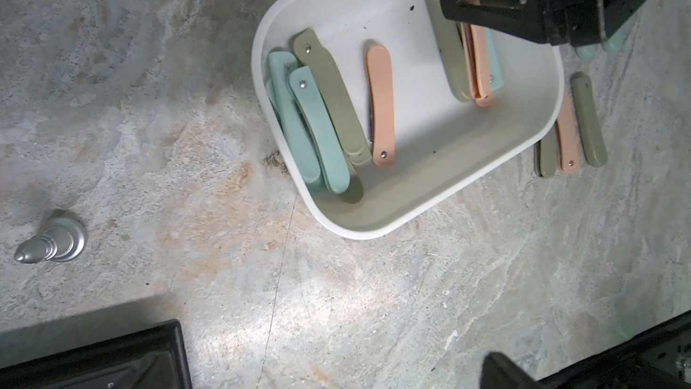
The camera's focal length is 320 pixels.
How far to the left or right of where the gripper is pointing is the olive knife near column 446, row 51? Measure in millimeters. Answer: right 115 millimeters
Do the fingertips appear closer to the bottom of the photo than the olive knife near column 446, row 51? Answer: yes
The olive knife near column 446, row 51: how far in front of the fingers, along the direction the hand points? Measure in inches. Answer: 9.9 inches
